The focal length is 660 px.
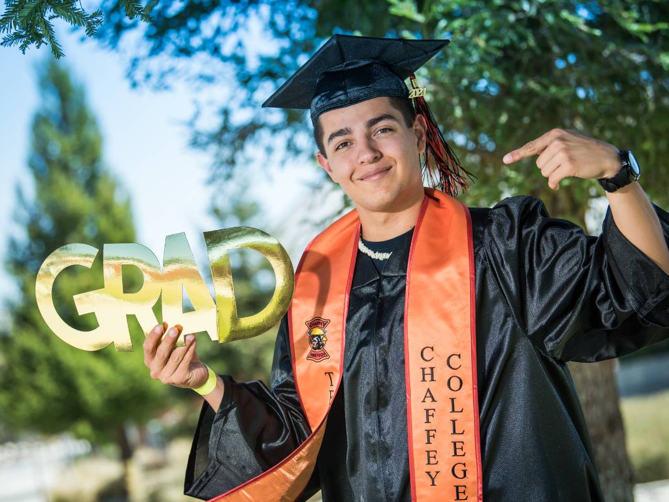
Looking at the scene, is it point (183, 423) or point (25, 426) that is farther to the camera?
point (183, 423)

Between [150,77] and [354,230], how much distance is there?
281 cm

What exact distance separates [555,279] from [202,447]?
1324 mm

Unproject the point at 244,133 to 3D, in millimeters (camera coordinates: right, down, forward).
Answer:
(-679, -891, 4977)

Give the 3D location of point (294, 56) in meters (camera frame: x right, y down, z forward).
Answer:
(-0.27, -1.28, 4.34)

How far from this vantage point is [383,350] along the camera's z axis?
210 cm

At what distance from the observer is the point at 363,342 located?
7.03 feet

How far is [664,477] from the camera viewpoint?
381 inches

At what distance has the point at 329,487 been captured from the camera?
2.27m

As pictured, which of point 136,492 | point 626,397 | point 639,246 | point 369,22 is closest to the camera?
point 639,246

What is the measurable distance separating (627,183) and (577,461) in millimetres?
845

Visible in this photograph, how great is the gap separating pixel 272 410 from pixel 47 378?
14.5 meters

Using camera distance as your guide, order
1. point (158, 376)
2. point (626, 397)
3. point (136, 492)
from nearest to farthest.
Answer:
point (158, 376)
point (136, 492)
point (626, 397)

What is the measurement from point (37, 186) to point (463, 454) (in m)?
17.4

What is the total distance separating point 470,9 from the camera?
3.70m

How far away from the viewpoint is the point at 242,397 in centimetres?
225

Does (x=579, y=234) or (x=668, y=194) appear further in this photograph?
(x=668, y=194)

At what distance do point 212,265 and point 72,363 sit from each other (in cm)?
1424

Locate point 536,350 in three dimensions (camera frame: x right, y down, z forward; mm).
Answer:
(604, 296, 1958)

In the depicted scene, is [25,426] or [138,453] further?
[138,453]

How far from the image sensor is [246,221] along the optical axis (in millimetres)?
18858

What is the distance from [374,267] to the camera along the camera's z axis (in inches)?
88.8

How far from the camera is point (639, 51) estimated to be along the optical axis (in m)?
3.66
